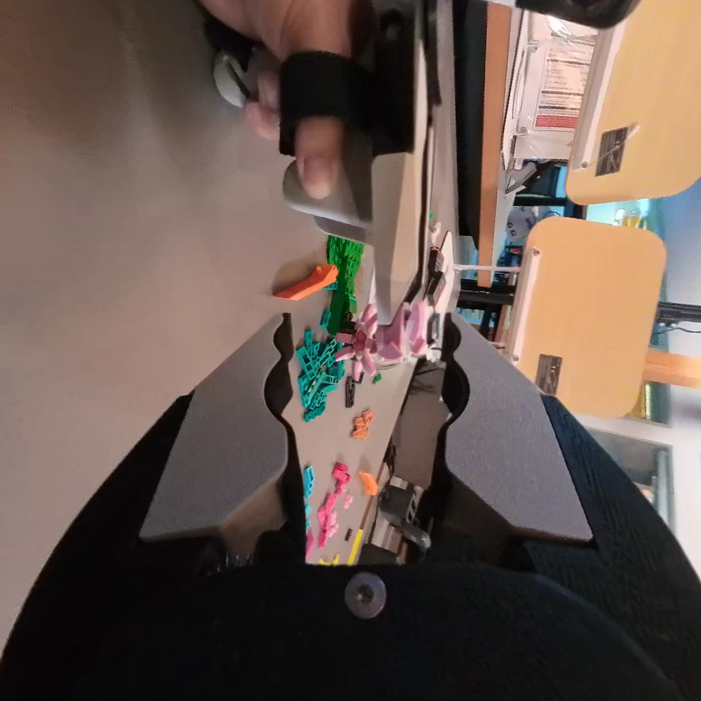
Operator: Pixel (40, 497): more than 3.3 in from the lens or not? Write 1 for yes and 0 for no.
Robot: 1
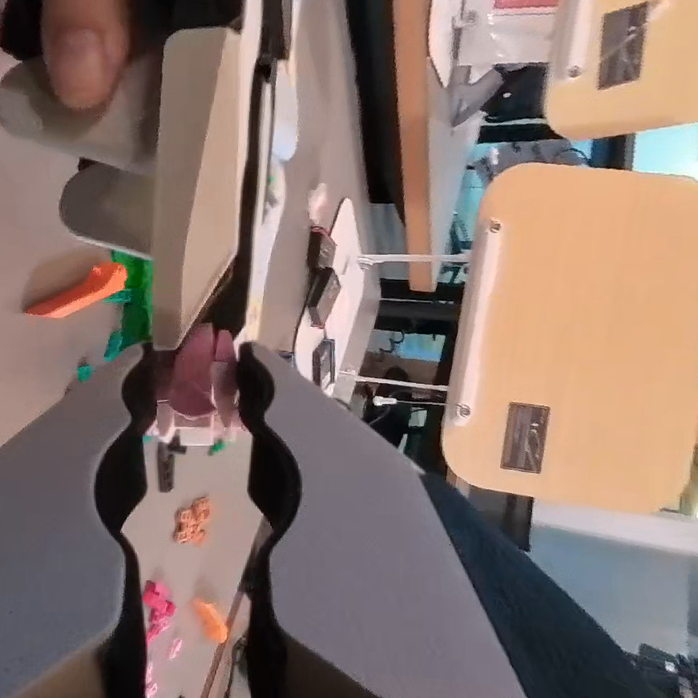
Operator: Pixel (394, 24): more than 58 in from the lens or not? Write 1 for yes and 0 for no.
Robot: 0
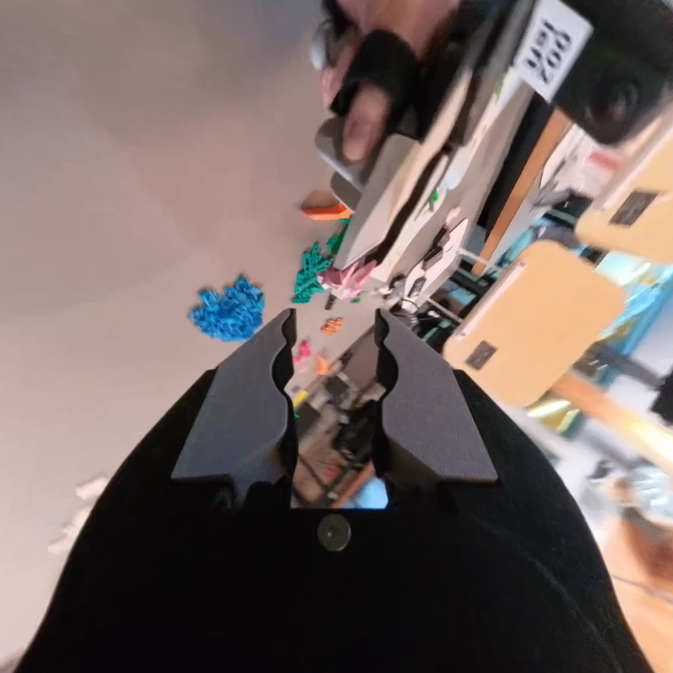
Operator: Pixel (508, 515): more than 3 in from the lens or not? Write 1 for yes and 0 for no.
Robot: 0
